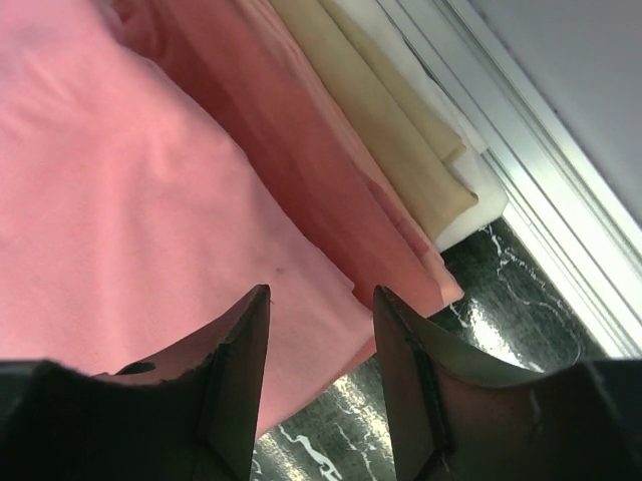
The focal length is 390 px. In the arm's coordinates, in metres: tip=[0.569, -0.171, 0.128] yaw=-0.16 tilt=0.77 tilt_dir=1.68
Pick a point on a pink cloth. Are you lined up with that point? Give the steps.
Pink cloth: at (141, 222)
Going straight down, the gripper lands at: (327, 289)
Error right in the image ≈ -0.073 m
Error up in the image ≈ 0.027 m
Image right, in the arm's axes = (cos(yaw), sin(yaw)) = (cos(-0.16), sin(-0.16)) = (0.987, -0.159)
Image up, in the arm's axes = (-sin(yaw), cos(yaw)) = (0.159, 0.987)
Move = error right · image right + error up · image up = -0.073 · (0.987, -0.159) + 0.027 · (0.159, 0.987) = (-0.068, 0.038) m
New position = tip + move = (0.569, -0.171) + (-0.068, 0.038) = (0.501, -0.133) m
Distance to move = √((-0.068)² + 0.038²) = 0.078 m
Lined up (within 0.02 m)? 0.078 ≥ 0.02, so no
